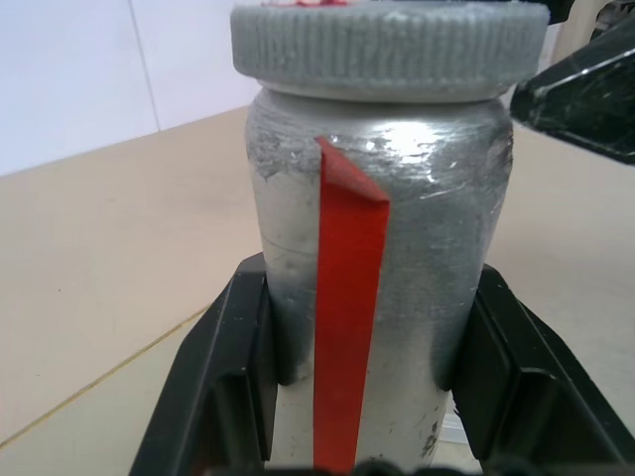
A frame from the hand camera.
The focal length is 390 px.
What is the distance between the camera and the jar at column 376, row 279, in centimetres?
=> About 5.9 centimetres.
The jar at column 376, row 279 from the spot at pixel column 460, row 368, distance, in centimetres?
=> About 3.3 centimetres.
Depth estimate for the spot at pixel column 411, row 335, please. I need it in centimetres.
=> About 6.6 centimetres.
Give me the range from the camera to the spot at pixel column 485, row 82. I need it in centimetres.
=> About 5.3 centimetres.
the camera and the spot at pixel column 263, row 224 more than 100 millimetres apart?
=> No.
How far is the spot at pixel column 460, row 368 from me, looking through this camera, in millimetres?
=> About 77 millimetres.
